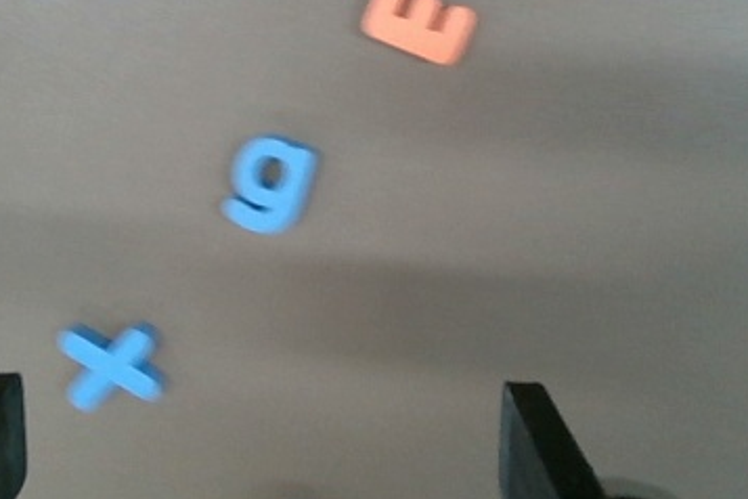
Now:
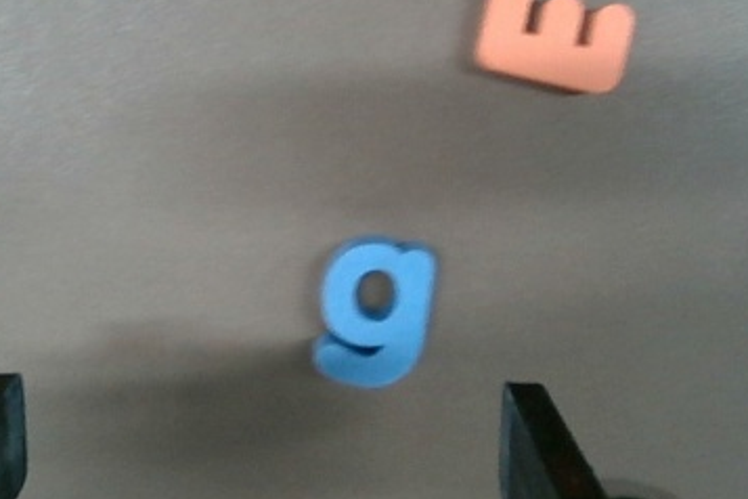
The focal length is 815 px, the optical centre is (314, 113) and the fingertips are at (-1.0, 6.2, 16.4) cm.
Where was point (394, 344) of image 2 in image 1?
[282, 208]
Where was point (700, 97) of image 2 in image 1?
[516, 79]
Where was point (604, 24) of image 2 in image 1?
[453, 18]
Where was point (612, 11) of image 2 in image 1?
[460, 10]
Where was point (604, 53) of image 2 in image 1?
[451, 38]
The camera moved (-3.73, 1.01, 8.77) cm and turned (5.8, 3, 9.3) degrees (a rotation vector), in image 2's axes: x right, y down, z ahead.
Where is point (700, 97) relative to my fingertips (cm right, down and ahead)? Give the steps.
Same point in image 1: (516, 79)
Lens distortion: small
Corrected for the turn = (516, 79) rotated by (-5.8, -3, -9.3) degrees = (470, 133)
Shift in x = 470 - 700 = -230 px
Pixels from centre = 470 - 314 = 156 px
Depth = (focal length × move right - pixels from centre × move ahead) / shift = (815 × (-3.73) - 156 × 8.77) / (-230) = (-3039.95 - 1368.12) / (-230) = -4408.07 / (-230) = 19.2 cm
Right of the camera = (x - centre x) × depth / focal length = (700 - 314) × 19.2 / 815 = 9.1 cm
Down from the camera = (y - centre y) × depth / focal length = (97 - 113) × 19.2 / 815 = -0.4 cm
From the fingertips = (right, down, depth) - fingertips = (9.1, -0.4, 19.2) - (-1.0, 6.2, 16.4) = (10.1, -6.6, 2.8) cm
Between the fingers? no
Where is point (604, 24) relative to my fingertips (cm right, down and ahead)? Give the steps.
Same point in image 1: (453, 18)
Lens distortion: small
Corrected for the turn = (453, 18) rotated by (-5.8, -3, -9.3) degrees = (398, 84)
Shift in x = 398 - 604 = -206 px
Pixels from centre = 398 - 314 = 84 px
Depth = (focal length × move right - pixels from centre × move ahead) / shift = (815 × (-3.73) - 84 × 8.77) / (-206) = (-3039.95 - 736.68) / (-206) = -3776.63 / (-206) = 18.3 cm
Right of the camera = (x - centre x) × depth / focal length = (604 - 314) × 18.3 / 815 = 6.5 cm
Down from the camera = (y - centre y) × depth / focal length = (24 - 113) × 18.3 / 815 = -2.0 cm
From the fingertips = (right, down, depth) - fingertips = (6.5, -2.0, 18.3) - (-1.0, 6.2, 16.4) = (7.5, -8.2, 1.9) cm
Between the fingers? no
